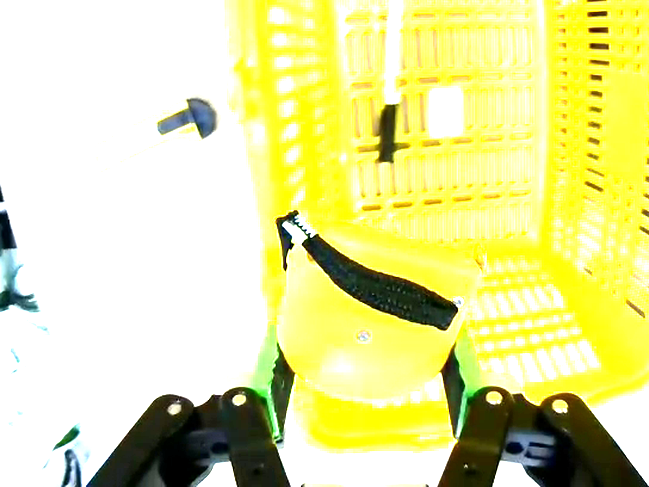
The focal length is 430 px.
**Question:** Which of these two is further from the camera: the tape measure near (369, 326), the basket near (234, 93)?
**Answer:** basket

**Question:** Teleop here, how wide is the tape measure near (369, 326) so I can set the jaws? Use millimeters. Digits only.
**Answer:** 52

